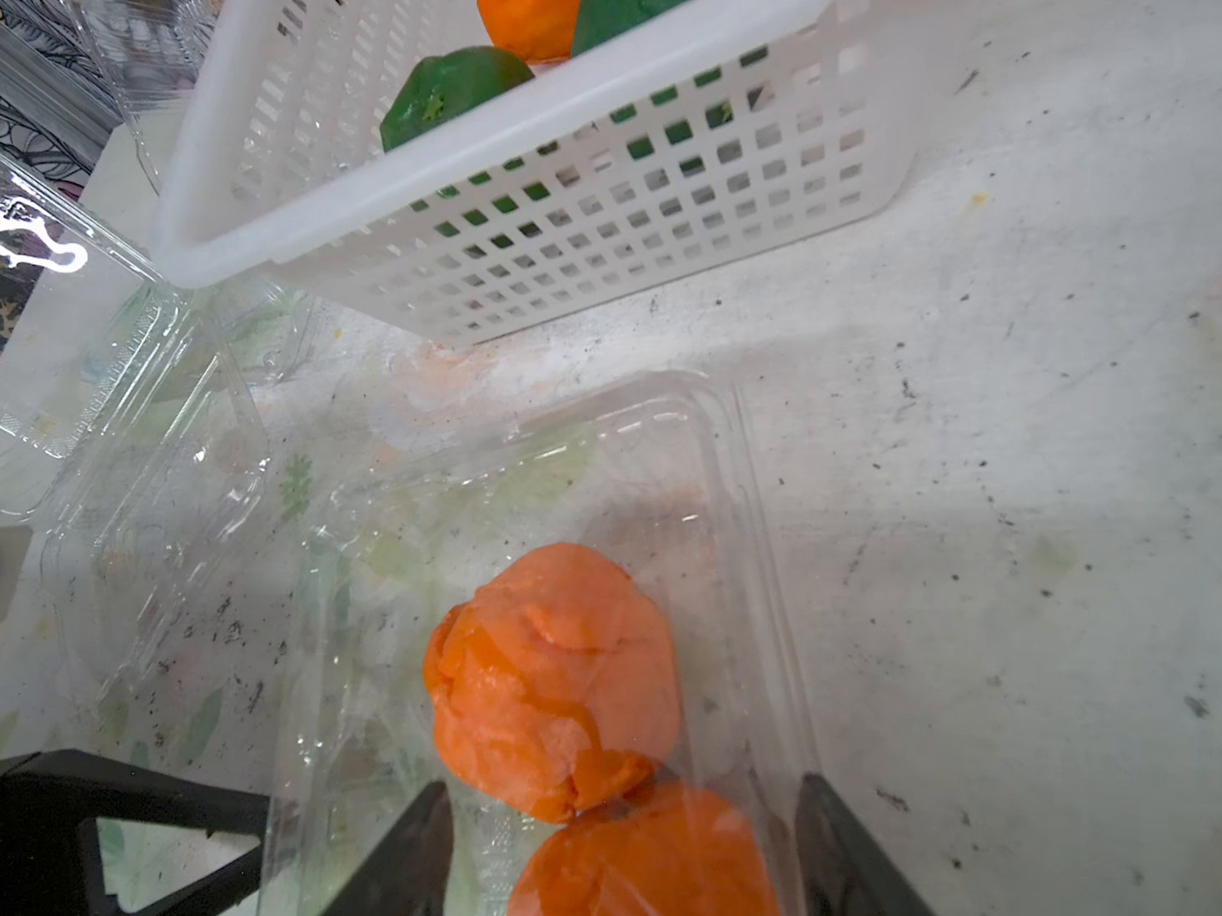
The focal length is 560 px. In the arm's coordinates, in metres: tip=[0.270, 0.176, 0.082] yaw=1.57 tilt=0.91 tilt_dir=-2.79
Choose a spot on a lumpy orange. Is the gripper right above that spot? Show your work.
Lumpy orange: pixel (643, 887)
Where the gripper would land: (729, 769)
Error right in the picture ≈ -0.006 m
Error up in the picture ≈ -0.017 m
Picture right, in the arm's axes = (cos(yaw), sin(yaw)) = (cos(1.57), sin(1.57)) = (0.001, 1.000)
Picture up, in the arm's axes = (-sin(yaw), cos(yaw)) = (-1.000, 0.001)
Move = error right × picture right + error up × picture up = -0.006 × (0.001, 1.000) + (-0.017) × (-1.000, 0.001) = (0.017, -0.006) m
Target = tip + move = (0.270, 0.176) + (0.017, -0.006) = (0.287, 0.170) m
Distance to move = √(0.017² + (-0.006)²) = 0.018 m
Lined up (within 0.02 m)? 0.018 < 0.02, so yes
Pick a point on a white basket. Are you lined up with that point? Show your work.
White basket: pixel (615, 189)
Where the gripper would land: (729, 769)
Error right in the picture ≈ -0.010 m
Error up in the picture ≈ 0.147 m
Picture right, in the arm's axes = (cos(yaw), sin(yaw)) = (cos(1.57), sin(1.57)) = (0.001, 1.000)
Picture up, in the arm's axes = (-sin(yaw), cos(yaw)) = (-1.000, 0.001)
Move = error right × picture right + error up × picture up = -0.010 × (0.001, 1.000) + 0.147 × (-1.000, 0.001) = (-0.147, -0.010) m
Target = tip + move = (0.270, 0.176) + (-0.147, -0.010) = (0.123, 0.166) m
Distance to move = √((-0.147)² + (-0.010)²) = 0.147 m
Lined up (within 0.02 m)? 0.147 ≥ 0.02, so no
